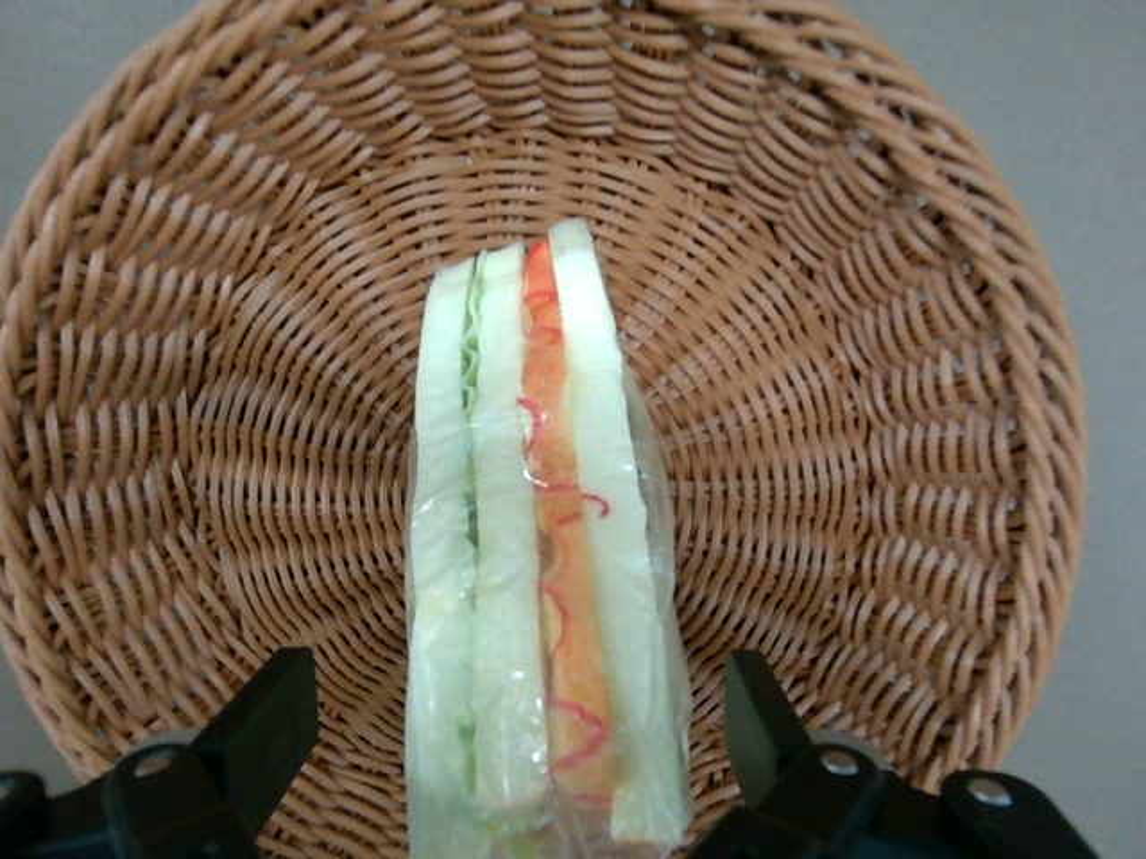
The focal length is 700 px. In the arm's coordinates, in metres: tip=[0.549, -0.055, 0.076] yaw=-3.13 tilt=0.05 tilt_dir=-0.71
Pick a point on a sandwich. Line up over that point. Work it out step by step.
Sandwich: pixel (543, 573)
Going straight down, the gripper lands at: (526, 661)
Gap right in the image ≈ 0.006 m
Gap up in the image ≈ 0.031 m
Image right, in the arm's axes = (cos(yaw), sin(yaw)) = (cos(-3.13), sin(-3.13)) = (-1.000, -0.012)
Image up, in the arm's axes = (-sin(yaw), cos(yaw)) = (0.012, -1.000)
Move = gap right · image right + gap up · image up = 0.006 · (-1.000, -0.012) + 0.031 · (0.012, -1.000) = (-0.006, -0.031) m
New position = tip + move = (0.549, -0.055) + (-0.006, -0.031) = (0.543, -0.086) m
Length of the move = √((-0.006)² + (-0.031)²) = 0.032 m
Already lined up (within 0.02 m)? 0.032 ≥ 0.02, so no
